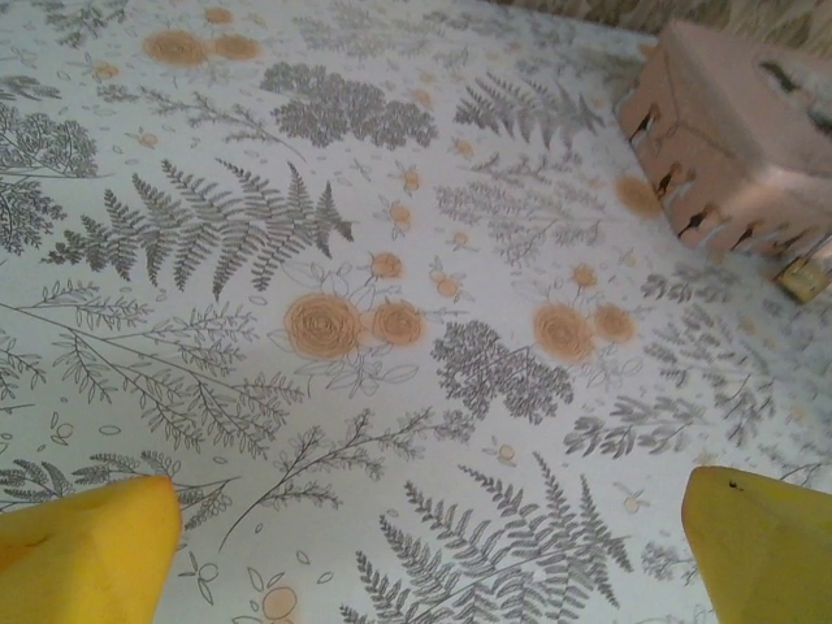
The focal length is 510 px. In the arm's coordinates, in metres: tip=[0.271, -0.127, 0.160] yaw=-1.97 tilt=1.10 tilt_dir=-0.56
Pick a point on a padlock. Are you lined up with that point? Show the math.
Padlock: at (805, 277)
Where the gripper would land if lowered straight down: (325, 592)
Gap right in the image ≈ 0.345 m
Gap up in the image ≈ 0.222 m
Image right, in the arm's axes = (cos(yaw), sin(yaw)) = (cos(-1.97), sin(-1.97)) = (-0.389, -0.921)
Image up, in the arm's axes = (-sin(yaw), cos(yaw)) = (0.921, -0.389)
Move = gap right × image right + gap up × image up = 0.345 × (-0.389, -0.921) + 0.222 × (0.921, -0.389) = (0.070, -0.404) m
Target = tip + move = (0.271, -0.127) + (0.070, -0.404) = (0.341, -0.531) m
Distance to move = √(0.070² + (-0.404)²) = 0.410 m
Lined up (within 0.02 m)? 0.410 ≥ 0.02, so no
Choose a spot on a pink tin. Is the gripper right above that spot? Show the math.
Pink tin: at (735, 135)
Where the gripper would land if lowered straight down: (325, 592)
Gap right in the image ≈ 0.245 m
Gap up in the image ≈ 0.279 m
Image right, in the arm's axes = (cos(yaw), sin(yaw)) = (cos(-1.97), sin(-1.97)) = (-0.389, -0.921)
Image up, in the arm's axes = (-sin(yaw), cos(yaw)) = (0.921, -0.389)
Move = gap right × image right + gap up × image up = 0.245 × (-0.389, -0.921) + 0.279 × (0.921, -0.389) = (0.162, -0.334) m
Target = tip + move = (0.271, -0.127) + (0.162, -0.334) = (0.433, -0.461) m
Distance to move = √(0.162² + (-0.334)²) = 0.371 m
Lined up (within 0.02 m)? 0.371 ≥ 0.02, so no
